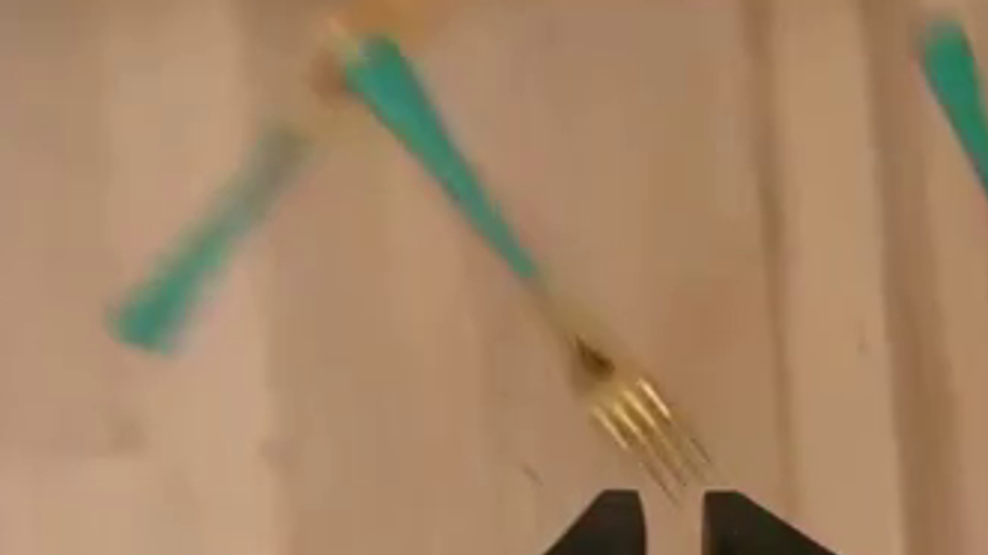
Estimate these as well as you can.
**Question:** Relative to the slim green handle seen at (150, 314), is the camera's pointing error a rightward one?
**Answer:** yes

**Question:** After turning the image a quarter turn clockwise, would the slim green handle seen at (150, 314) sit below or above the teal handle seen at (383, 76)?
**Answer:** above

